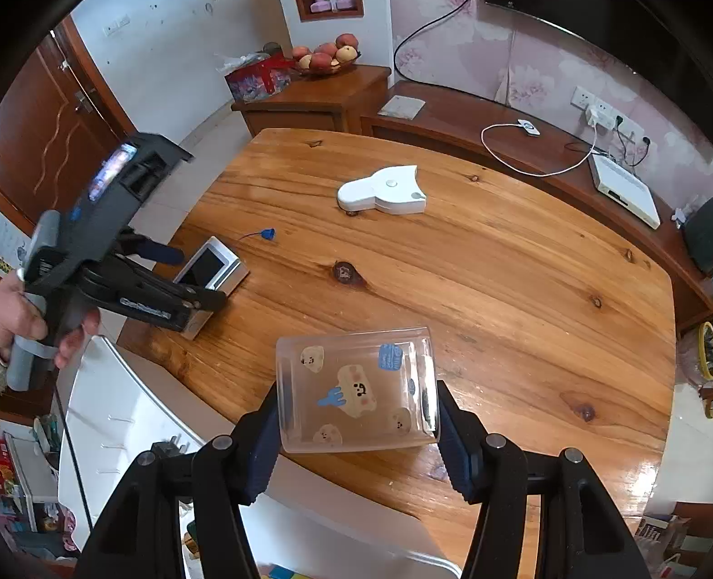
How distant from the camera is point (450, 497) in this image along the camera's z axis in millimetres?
155

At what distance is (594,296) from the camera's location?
0.679 feet

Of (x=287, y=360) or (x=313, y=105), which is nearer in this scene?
(x=287, y=360)

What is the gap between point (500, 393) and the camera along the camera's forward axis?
0.185 metres

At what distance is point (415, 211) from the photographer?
260 mm

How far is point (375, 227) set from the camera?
0.851 feet

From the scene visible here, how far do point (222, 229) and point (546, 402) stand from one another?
36.0cm

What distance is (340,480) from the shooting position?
17.1cm

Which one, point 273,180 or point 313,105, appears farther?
point 313,105

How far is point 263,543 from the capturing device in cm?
14.6

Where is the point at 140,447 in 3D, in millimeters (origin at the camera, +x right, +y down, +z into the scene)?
(-221, 152, 185)

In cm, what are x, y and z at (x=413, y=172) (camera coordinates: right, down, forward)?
(5.7, -11.9, 26.2)

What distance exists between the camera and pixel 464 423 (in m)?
0.079

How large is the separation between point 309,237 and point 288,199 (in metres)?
0.064

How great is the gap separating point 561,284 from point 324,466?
0.866 ft

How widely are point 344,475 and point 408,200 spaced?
23.6 cm

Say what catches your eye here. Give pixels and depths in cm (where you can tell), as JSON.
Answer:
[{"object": "wooden table", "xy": [492, 283], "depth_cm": 22.4}, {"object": "clear plastic box", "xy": [356, 388]}]
